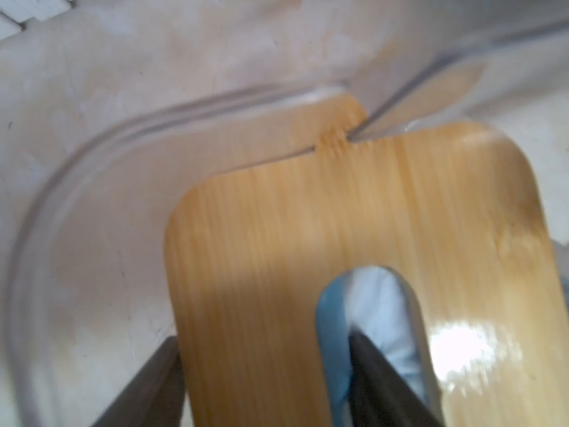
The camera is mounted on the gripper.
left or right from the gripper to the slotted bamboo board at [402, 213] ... Right.
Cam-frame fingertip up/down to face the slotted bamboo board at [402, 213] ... Up.
